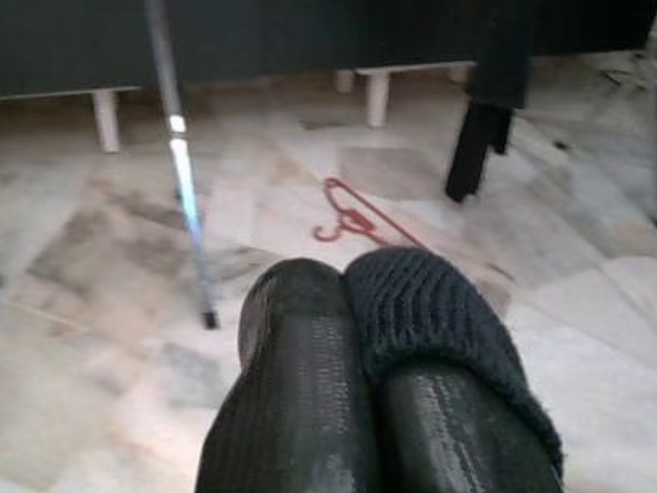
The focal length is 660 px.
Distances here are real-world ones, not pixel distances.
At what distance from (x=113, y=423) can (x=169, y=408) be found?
8.7 centimetres

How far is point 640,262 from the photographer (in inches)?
54.78

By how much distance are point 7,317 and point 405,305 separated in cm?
123.9

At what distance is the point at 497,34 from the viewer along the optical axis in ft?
3.632

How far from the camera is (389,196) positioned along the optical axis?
153.1cm

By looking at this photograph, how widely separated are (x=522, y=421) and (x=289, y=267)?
0.127ft

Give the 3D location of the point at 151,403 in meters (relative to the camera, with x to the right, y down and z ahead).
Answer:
(-0.281, 0.250, 1.026)

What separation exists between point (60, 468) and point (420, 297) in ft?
3.260

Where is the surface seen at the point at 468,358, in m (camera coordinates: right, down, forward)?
(0.014, 0.011, 0.066)

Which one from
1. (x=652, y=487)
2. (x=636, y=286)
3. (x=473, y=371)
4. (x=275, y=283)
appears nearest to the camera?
(x=473, y=371)

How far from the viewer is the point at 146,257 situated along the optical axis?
4.308 ft

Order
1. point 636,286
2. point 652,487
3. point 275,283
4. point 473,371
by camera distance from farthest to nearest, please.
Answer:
1. point 636,286
2. point 652,487
3. point 275,283
4. point 473,371

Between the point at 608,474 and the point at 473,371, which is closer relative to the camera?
the point at 473,371

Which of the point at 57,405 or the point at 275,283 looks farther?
the point at 57,405

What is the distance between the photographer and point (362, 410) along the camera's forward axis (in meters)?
0.063

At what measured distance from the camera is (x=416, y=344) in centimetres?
6.8

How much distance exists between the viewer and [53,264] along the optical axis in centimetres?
128.1

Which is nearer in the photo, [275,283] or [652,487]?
[275,283]

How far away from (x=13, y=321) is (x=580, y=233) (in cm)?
117.3

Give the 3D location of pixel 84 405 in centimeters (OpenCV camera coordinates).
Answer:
(-38.6, 25.1, 101.5)

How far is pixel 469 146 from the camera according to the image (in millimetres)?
1334

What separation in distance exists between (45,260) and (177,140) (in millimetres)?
407

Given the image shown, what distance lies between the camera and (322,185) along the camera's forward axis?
1555 millimetres
